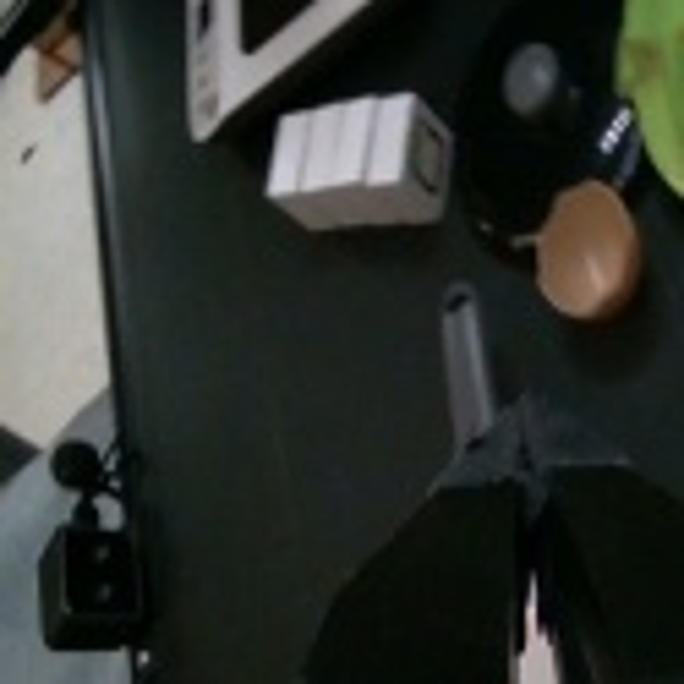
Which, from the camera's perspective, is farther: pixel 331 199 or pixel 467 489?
pixel 331 199

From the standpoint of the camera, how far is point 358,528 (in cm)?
42.5

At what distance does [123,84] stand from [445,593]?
656 mm

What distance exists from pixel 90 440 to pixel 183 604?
0.497 feet

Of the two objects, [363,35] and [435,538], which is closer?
[435,538]

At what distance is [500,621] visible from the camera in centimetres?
8.2

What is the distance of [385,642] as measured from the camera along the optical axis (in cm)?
8.0

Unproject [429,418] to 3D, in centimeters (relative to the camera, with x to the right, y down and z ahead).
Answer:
(4.3, 2.8, 41.6)

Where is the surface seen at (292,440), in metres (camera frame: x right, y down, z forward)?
(-0.025, 0.040, 0.472)

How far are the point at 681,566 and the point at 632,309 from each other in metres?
0.290

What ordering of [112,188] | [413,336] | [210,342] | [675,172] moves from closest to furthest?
[675,172] → [413,336] → [210,342] → [112,188]

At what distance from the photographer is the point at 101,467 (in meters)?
0.549

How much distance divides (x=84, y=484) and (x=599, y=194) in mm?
335

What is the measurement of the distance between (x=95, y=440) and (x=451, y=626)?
0.548 metres

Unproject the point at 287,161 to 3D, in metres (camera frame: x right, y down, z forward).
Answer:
(-0.029, -0.074, 0.482)

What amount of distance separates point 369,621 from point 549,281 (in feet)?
0.995

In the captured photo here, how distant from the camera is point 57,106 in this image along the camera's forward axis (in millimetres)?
2271

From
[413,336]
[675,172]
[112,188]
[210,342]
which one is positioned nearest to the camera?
[675,172]

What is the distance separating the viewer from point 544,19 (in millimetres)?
428

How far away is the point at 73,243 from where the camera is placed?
79.95 inches

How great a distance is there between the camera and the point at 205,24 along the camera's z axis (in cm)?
59.3

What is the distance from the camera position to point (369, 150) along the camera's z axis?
444 millimetres

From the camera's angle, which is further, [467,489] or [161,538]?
[161,538]
